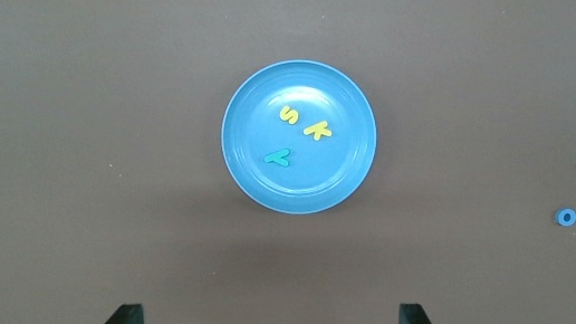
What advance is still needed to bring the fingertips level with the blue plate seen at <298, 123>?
Estimated 410 mm.

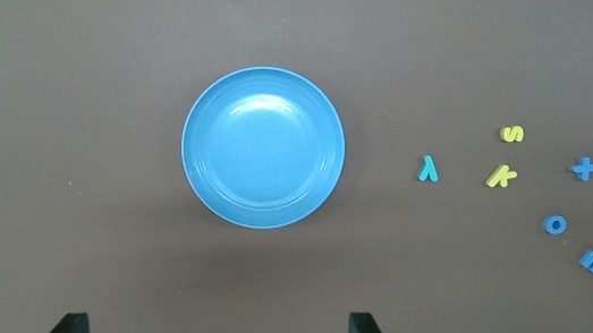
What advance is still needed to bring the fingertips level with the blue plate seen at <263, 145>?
Estimated 391 mm.

